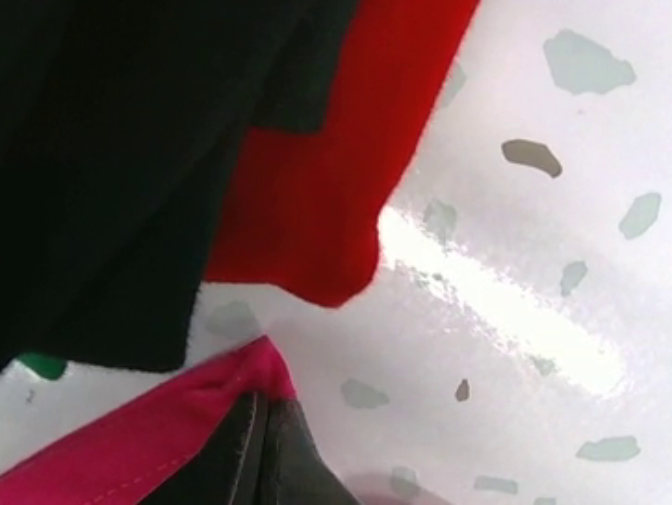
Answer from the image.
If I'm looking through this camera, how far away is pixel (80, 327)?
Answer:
approximately 0.08 m
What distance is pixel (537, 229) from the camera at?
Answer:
approximately 0.16 m
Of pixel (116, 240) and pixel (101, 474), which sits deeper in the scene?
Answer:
pixel (101, 474)
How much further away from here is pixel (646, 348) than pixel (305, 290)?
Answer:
approximately 0.05 m
